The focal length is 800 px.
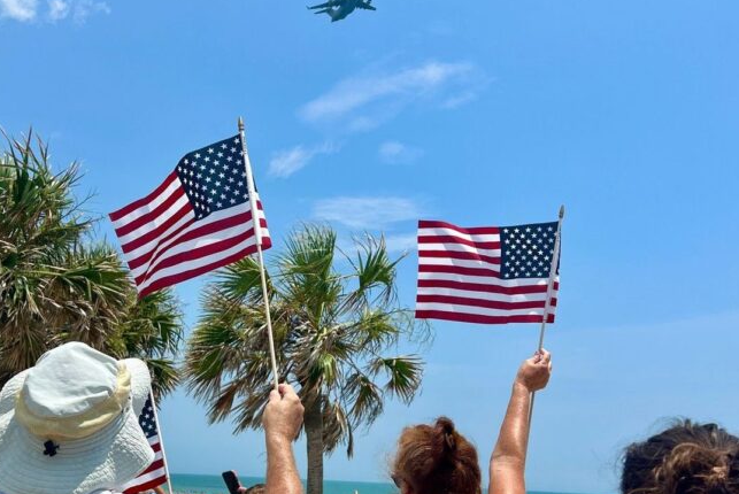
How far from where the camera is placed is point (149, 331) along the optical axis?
16.0 m

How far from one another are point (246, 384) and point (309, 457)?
73.0 inches

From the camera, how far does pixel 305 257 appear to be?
13.1 metres

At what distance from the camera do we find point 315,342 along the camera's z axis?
12807 millimetres

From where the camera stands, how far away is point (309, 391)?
12683 millimetres

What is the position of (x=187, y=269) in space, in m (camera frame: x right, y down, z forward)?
(-1.36, 0.17, 5.93)

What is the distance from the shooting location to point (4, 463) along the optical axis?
1.86 meters

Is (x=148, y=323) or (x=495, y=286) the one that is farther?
(x=148, y=323)

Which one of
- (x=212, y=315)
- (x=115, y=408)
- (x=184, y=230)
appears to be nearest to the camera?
(x=115, y=408)

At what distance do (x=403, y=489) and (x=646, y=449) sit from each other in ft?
2.36

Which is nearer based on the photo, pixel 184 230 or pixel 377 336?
pixel 184 230

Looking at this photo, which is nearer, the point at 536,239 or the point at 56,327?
the point at 536,239

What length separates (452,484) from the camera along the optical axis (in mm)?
2343

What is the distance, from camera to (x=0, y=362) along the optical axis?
14026 millimetres

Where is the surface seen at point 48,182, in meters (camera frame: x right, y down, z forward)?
(-5.05, -1.02, 12.45)

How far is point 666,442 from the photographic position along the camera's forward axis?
6.96 feet

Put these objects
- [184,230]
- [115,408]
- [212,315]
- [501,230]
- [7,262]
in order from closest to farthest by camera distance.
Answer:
[115,408]
[184,230]
[501,230]
[7,262]
[212,315]

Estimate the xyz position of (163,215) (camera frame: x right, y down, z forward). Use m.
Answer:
(-1.60, -0.25, 6.16)

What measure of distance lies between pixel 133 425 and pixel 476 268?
5485mm

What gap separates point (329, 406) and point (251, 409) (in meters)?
1.40

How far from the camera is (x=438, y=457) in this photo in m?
2.37

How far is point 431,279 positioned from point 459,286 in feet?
0.83

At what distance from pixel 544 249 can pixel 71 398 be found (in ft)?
18.4
